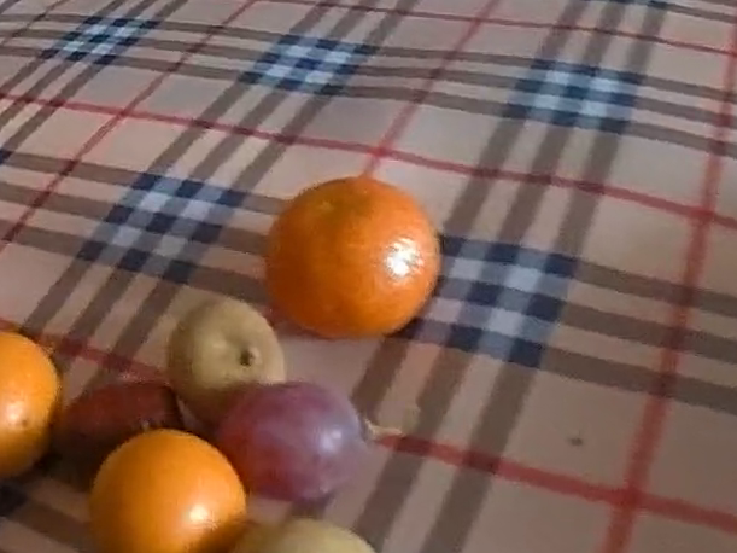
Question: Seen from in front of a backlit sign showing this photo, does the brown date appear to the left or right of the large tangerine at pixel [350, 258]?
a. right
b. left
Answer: b. left

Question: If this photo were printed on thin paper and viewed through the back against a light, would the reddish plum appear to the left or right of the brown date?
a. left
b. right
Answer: a. left

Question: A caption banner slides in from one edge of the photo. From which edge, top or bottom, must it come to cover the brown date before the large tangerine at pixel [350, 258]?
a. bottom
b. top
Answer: a. bottom

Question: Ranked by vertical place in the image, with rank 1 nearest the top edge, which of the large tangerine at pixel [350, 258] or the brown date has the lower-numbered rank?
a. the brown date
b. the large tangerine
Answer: b. the large tangerine

